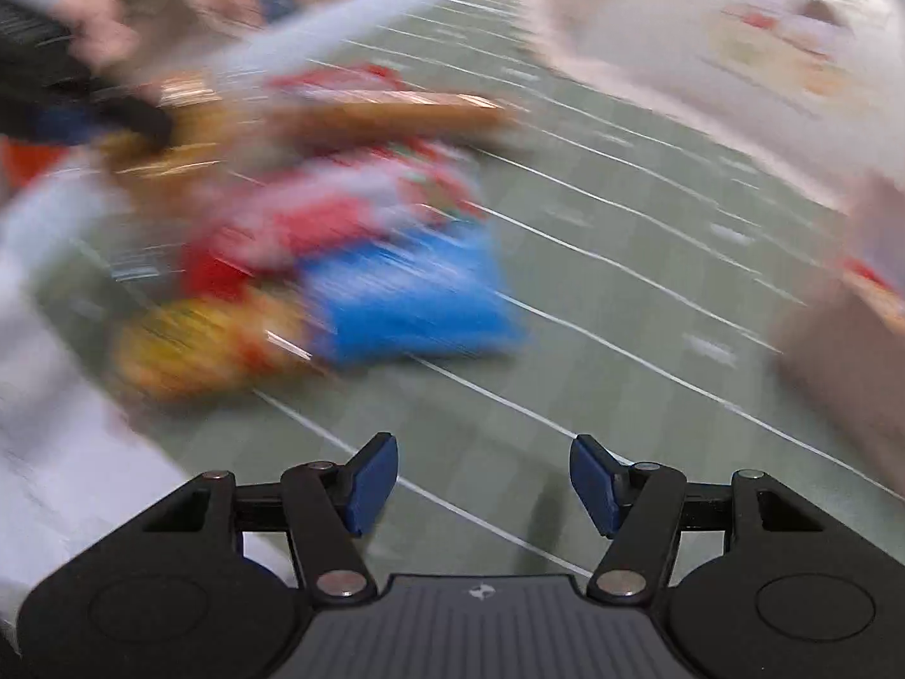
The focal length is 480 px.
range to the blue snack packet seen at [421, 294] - 0.192 meters
